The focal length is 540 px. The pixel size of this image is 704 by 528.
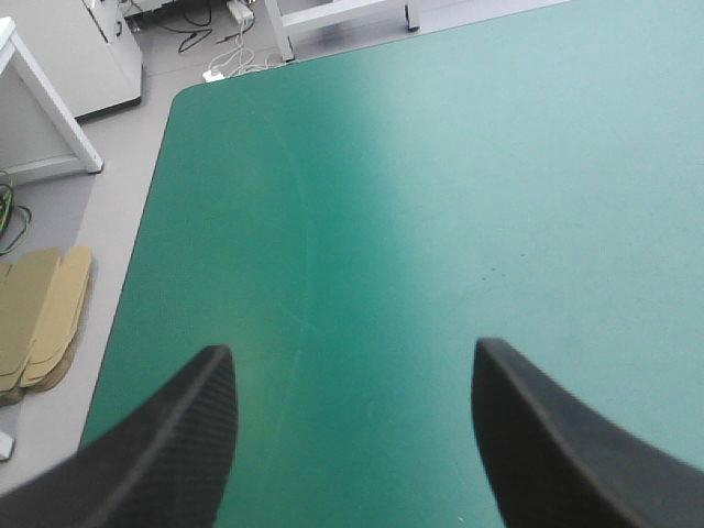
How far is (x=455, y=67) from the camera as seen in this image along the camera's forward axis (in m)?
0.667

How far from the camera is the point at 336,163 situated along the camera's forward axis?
0.605 meters

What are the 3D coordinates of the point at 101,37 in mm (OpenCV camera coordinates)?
(-865, -701, 1934)

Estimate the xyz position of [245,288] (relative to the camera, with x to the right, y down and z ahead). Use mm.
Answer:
(-98, 50, 521)

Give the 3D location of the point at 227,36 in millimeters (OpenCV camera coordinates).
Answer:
(-543, -903, 2467)

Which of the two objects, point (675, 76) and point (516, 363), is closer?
point (516, 363)

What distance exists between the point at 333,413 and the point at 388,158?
0.284 m

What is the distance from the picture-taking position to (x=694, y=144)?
51.0 centimetres

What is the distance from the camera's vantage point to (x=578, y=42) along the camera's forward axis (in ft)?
2.114

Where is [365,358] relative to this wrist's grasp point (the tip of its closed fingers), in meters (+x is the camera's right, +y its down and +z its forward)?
(0.013, 0.068, 0.327)

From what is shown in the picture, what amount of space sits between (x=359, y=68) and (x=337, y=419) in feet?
1.524

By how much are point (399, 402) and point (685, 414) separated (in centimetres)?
19.3

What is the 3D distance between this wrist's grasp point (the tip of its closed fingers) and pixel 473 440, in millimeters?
304

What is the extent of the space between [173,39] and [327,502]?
2576 mm

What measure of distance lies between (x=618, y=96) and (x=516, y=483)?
57.3cm

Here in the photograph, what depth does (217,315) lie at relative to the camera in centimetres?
50.9

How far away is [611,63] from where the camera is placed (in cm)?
60.7

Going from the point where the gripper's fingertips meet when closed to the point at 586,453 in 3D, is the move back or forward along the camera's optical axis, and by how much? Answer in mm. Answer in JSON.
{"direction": "back", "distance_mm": 47}

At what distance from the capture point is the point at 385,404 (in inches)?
16.48

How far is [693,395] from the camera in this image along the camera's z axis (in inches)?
14.74

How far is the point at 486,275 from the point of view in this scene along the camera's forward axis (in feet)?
1.546

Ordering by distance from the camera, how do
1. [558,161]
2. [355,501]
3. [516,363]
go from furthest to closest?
1. [558,161]
2. [355,501]
3. [516,363]

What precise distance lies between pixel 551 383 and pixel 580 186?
0.457m

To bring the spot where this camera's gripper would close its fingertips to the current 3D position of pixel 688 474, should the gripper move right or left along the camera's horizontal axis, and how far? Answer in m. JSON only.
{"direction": "right", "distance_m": 0.040}

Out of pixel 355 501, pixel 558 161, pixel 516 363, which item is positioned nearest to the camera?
pixel 516 363

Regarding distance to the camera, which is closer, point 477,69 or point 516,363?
point 516,363
